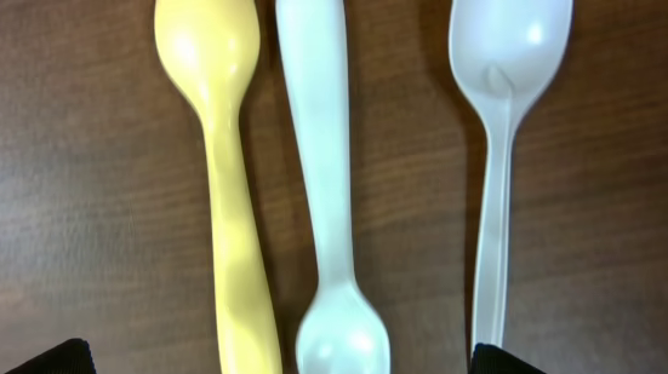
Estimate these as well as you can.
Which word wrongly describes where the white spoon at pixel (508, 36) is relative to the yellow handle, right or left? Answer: Left
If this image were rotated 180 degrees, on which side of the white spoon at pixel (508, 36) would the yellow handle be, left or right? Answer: Right
